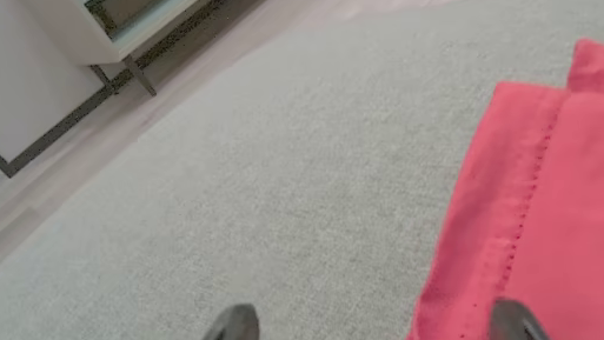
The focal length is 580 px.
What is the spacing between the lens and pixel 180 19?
227.9 cm

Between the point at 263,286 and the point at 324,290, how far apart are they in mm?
31

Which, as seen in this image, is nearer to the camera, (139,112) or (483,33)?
(483,33)

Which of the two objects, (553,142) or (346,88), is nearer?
(553,142)

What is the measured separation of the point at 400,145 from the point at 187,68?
1.843 metres

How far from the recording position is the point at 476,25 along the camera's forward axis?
0.327 meters

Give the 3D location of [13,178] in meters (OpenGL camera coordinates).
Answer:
(-0.953, -0.036, -2.051)

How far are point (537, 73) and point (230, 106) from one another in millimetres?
230

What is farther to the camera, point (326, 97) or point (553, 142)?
point (326, 97)

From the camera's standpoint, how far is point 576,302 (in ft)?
0.329

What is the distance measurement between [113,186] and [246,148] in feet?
0.423

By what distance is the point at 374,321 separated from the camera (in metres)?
0.176

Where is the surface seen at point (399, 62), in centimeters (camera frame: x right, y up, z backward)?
(5.5, 5.9, -33.3)

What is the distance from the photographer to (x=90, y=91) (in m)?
2.134

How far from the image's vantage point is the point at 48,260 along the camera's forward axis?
1.231ft

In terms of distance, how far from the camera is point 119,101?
2097 millimetres

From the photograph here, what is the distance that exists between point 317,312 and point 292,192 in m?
0.083

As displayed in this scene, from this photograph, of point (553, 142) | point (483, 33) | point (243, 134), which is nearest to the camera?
point (553, 142)

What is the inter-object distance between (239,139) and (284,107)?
3.3cm

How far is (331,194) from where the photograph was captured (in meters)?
0.249

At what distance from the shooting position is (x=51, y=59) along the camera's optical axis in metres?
2.046

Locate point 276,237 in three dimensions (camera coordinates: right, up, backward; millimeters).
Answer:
(-11, -28, -245)

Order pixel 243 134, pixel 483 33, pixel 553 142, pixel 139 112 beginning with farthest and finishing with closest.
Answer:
pixel 139 112, pixel 243 134, pixel 483 33, pixel 553 142
